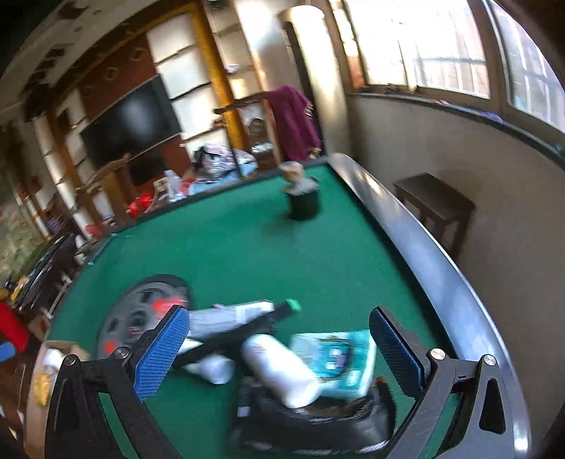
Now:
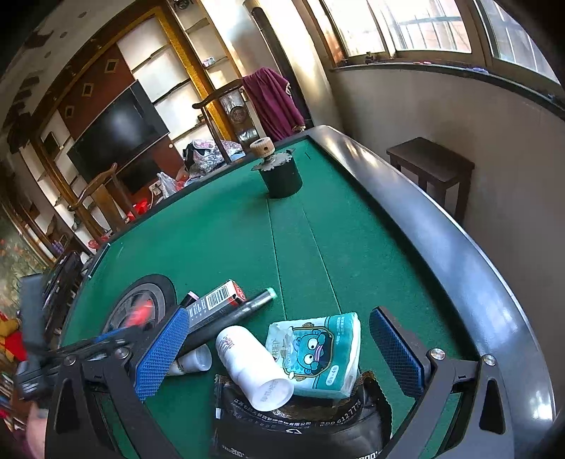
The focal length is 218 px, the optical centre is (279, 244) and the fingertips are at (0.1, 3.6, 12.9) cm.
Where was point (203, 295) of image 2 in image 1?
[229, 304]
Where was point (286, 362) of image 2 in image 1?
[312, 367]
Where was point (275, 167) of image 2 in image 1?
[304, 194]
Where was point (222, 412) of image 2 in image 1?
[250, 409]
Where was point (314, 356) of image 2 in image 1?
[338, 363]
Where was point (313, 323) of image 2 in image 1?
[337, 337]
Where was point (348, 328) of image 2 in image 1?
[365, 341]
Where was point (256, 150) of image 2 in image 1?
[287, 174]
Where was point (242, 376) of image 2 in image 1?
[276, 378]
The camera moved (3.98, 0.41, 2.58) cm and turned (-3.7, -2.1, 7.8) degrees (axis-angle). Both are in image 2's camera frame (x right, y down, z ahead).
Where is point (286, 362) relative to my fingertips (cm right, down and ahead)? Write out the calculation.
Same point in image 1: (312, 367)
Lens distortion: too large to triangulate
Estimated depth ≈ 13.7 cm
Right of the camera ≈ 0.6 cm
Down from the camera ≈ 8.2 cm
Offset = (right, down, depth) − fingertips = (0.6, 8.2, 13.7) − (0.1, 3.6, 12.9) = (0.5, 4.6, 0.8) cm
If I closed now, would that point be between the fingertips? no
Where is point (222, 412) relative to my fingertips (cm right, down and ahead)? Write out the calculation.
Same point in image 1: (250, 409)
Lens distortion: too large to triangulate
Estimated depth ≈ 12.2 cm
Right of the camera ≈ -4.2 cm
Down from the camera ≈ 12.4 cm
Offset = (right, down, depth) − fingertips = (-4.2, 12.4, 12.2) − (0.1, 3.6, 12.9) = (-4.3, 8.8, -0.7) cm
If I closed now, would that point be between the fingertips? no
